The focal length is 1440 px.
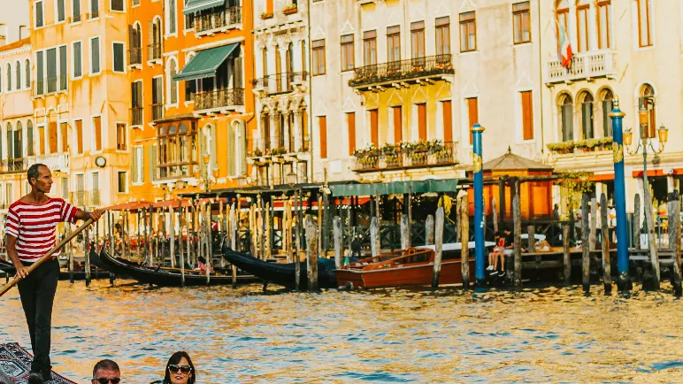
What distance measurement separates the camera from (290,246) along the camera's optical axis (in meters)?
37.3

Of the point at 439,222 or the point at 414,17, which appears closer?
the point at 439,222

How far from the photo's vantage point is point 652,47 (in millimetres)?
30065

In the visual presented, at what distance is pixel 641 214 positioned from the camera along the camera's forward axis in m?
27.0

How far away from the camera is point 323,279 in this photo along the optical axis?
28.5 meters

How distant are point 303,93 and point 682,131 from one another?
12.0m

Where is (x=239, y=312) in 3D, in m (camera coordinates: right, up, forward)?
(-1.63, -1.92, 22.81)

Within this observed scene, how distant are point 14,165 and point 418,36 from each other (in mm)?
19842

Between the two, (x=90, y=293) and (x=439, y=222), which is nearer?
(x=439, y=222)

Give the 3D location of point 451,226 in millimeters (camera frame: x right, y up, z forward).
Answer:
(2418, -771, 31637)

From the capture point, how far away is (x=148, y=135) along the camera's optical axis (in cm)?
4451

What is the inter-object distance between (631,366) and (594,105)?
18.7 metres

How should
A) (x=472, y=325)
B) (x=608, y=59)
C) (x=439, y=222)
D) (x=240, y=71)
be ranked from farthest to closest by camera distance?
(x=240, y=71) > (x=608, y=59) > (x=439, y=222) > (x=472, y=325)

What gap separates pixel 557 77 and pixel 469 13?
10.7 feet

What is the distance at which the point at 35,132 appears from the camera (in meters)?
48.6

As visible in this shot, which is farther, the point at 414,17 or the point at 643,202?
the point at 414,17

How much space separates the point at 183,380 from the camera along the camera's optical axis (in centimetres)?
655

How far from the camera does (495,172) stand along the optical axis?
27765mm

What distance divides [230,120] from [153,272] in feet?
34.4

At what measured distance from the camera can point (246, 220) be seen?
40.8 meters

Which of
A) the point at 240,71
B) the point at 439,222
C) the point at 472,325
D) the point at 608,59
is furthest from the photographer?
the point at 240,71

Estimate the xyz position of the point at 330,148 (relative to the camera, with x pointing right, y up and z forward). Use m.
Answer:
(-0.29, 1.14, 37.54)

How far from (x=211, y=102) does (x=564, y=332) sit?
25.8m
